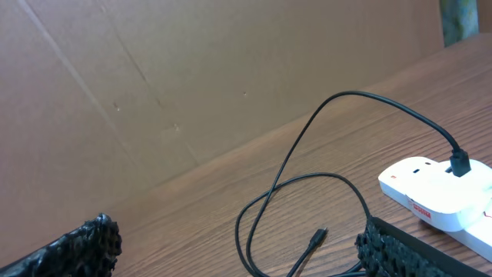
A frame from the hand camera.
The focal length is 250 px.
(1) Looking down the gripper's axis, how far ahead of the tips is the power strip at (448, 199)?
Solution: 11 cm
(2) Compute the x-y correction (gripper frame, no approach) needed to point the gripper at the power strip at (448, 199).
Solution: right: 18 cm, down: 7 cm
